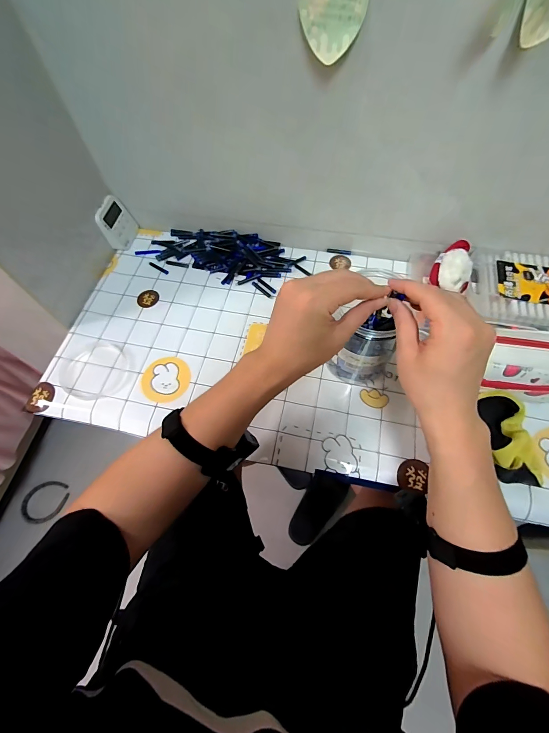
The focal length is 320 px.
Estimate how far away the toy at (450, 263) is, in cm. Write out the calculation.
Endpoints: (459, 240), (459, 293)
Real span ≈ 8.8 cm
Span in pixels = 293 - 240 = 53 px
Distance = focal length · real span / span in pixels = 320 · 8.8 / 53 = 53.1 cm
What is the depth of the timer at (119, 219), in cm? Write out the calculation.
Endpoints: (101, 203), (131, 244)
Real span ≈ 9.9 cm
Span in pixels = √((131 - 101)² + (244 - 203)²) = 51 px
Distance = focal length · real span / span in pixels = 320 · 9.9 / 51 = 62.1 cm
